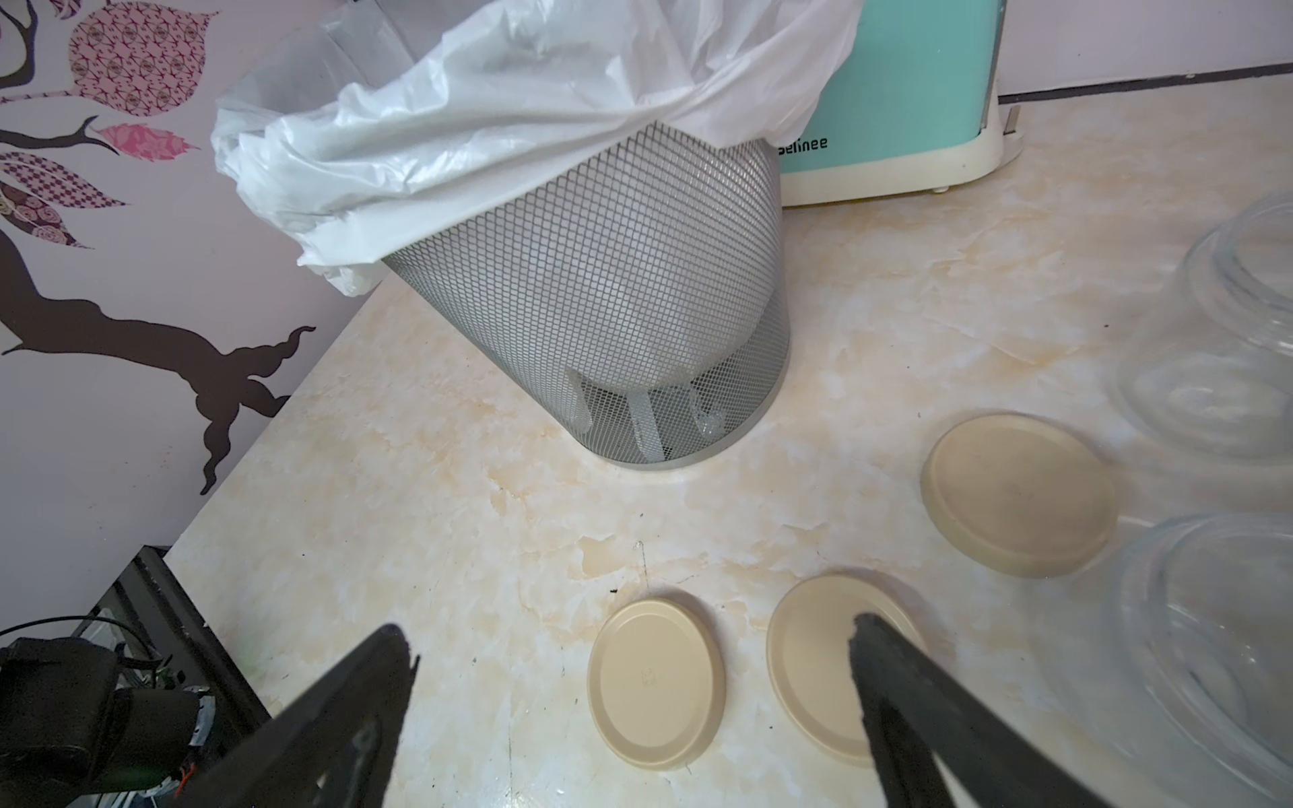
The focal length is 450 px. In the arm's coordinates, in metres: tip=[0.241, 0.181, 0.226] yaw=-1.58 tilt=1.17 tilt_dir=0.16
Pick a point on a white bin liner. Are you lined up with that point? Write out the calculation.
White bin liner: at (415, 110)
Spot straight below the gripper: (777, 730)
Gap right in the picture ≈ -0.037 m
Gap up in the picture ≈ 0.116 m
Picture right, in the arm's axes = (cos(yaw), sin(yaw)) = (cos(-1.58), sin(-1.58)) = (-0.009, -1.000)
Picture up, in the arm's axes = (-sin(yaw), cos(yaw)) = (1.000, -0.009)
Move = gap right × picture right + gap up × picture up = -0.037 × (-0.009, -1.000) + 0.116 × (1.000, -0.009) = (0.116, 0.036) m
New position = tip + move = (0.241, 0.181) + (0.116, 0.036) = (0.357, 0.217) m
Distance to move = √(0.116² + 0.036²) = 0.121 m
Lined up (within 0.02 m)? 0.121 ≥ 0.02, so no
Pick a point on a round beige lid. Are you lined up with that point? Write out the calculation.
Round beige lid: at (657, 691)
Spot straight below the gripper: (777, 730)
Gap right in the picture ≈ -0.067 m
Gap up in the picture ≈ 0.019 m
Picture right, in the arm's axes = (cos(yaw), sin(yaw)) = (cos(-1.58), sin(-1.58)) = (-0.009, -1.000)
Picture up, in the arm's axes = (-sin(yaw), cos(yaw)) = (1.000, -0.009)
Move = gap right × picture right + gap up × picture up = -0.067 × (-0.009, -1.000) + 0.019 × (1.000, -0.009) = (0.020, 0.067) m
New position = tip + move = (0.241, 0.181) + (0.020, 0.067) = (0.261, 0.248) m
Distance to move = √(0.020² + 0.067²) = 0.070 m
Lined up (within 0.02 m)? 0.070 ≥ 0.02, so no
